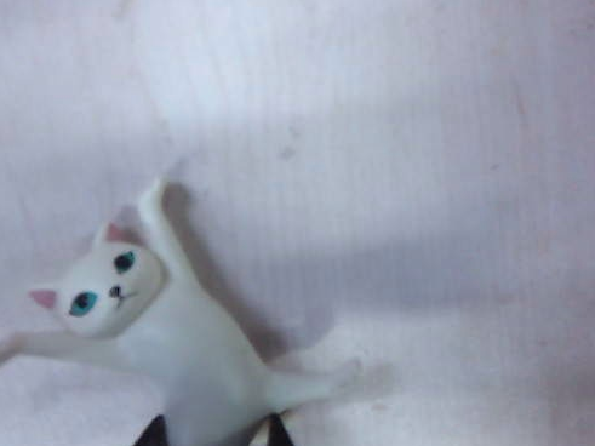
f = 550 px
Does the spot at [358, 164] lie beyond 0.05m of the camera?
yes

Estimate the distance from the camera to the spot at [98, 147]. No need to be exact.
Around 0.11m.

What's the depth to the slim white cat doll near [164, 344]? No need to be exact.
The depth is 0.11m.

Roughly how far is the spot at [98, 147] from the slim white cat doll near [164, 344] in the actual scene? No need to be exact.
Around 0.04m, point to point.

I'd like to know the distance between the spot at [184, 440] and the spot at [233, 445]. No need to be exact.
Roughly 0.01m in a straight line.

Find the distance between the spot at [415, 252] and the camera. No need to be exact.
It's roughly 0.11m from the lens.

The spot at [95, 399] is how far from the camera? No need to be exact.
0.11m from the camera.

